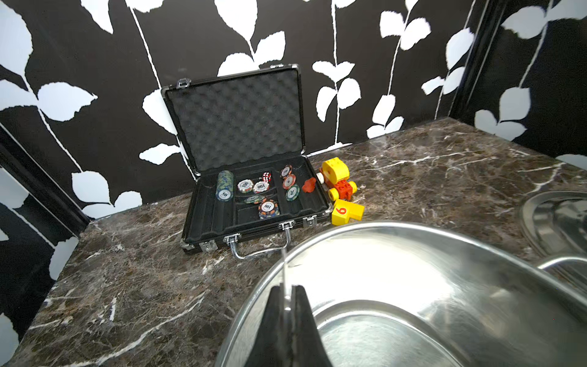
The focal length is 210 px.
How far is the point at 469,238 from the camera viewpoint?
0.556ft

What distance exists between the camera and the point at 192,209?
0.444 meters

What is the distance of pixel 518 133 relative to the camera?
0.606m

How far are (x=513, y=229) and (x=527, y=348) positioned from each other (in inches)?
11.85

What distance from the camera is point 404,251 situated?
205mm

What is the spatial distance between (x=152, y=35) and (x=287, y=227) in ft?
1.422

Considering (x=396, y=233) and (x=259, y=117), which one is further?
(x=259, y=117)

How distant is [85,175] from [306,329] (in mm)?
643

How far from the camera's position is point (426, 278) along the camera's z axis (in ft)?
0.685

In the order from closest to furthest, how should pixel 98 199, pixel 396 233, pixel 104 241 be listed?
pixel 396 233 < pixel 104 241 < pixel 98 199

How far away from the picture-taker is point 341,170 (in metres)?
0.445

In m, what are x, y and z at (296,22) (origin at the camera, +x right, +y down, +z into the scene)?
(0.018, -0.326, 0.461)

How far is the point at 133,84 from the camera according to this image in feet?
1.400

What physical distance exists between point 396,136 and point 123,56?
0.717 metres

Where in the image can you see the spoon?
(284, 270)

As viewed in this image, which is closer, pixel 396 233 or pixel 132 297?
pixel 396 233

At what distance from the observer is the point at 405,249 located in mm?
204

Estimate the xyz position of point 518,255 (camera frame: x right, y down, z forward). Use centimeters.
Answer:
(36.6, 11.6, 32.7)
